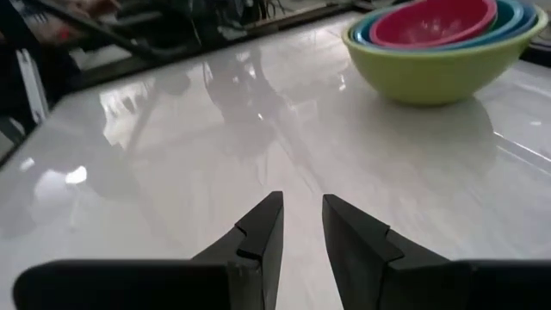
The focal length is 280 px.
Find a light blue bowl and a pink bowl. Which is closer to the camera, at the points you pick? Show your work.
Light blue bowl: pixel (508, 24), depth ≈ 24.2 cm
Pink bowl: pixel (433, 22), depth ≈ 34.3 cm
Depths: 24.2 < 34.3
Closer to the camera: light blue bowl
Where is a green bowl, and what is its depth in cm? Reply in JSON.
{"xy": [422, 78], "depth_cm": 25.9}
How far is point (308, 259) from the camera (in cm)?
18.3
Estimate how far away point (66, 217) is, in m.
0.259
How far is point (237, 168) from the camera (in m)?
0.278
